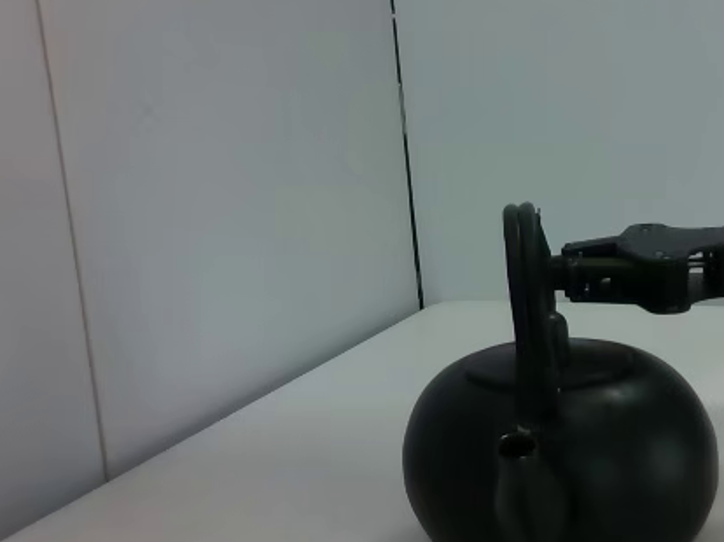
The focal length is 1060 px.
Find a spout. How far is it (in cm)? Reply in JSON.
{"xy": [532, 502], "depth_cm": 38.6}
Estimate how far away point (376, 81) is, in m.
0.920
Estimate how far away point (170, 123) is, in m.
0.696
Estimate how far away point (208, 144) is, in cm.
72.9
